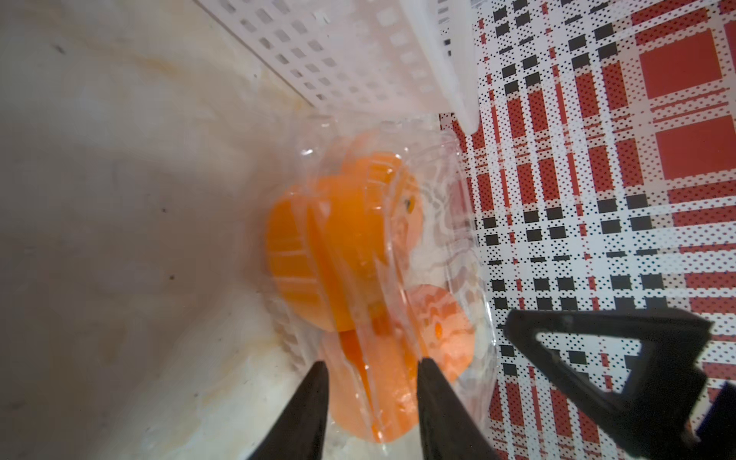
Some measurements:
What depth does the camera see the surface at column 603, row 23 at?
[a] 0.411 m [b] 0.637 m
Answer: a
How far away from the viewer does the surface at column 216, row 76 sit?
[a] 0.132 m [b] 0.077 m
Answer: a
How far from the camera would you say the surface at column 153, row 316 is?
[a] 0.100 m [b] 0.323 m [c] 0.218 m [d] 0.148 m
Answer: a
distance camera the surface at column 643, row 331
[a] 0.120 m [b] 0.174 m
Answer: a
Work out how far the surface at column 156, row 355 is from the camera's viewpoint.
[a] 0.070 m [b] 0.099 m
Answer: b
How far away does the surface at column 233, row 84 sit from the point where this was shot?
[a] 0.212 m [b] 0.140 m [c] 0.323 m
Answer: b
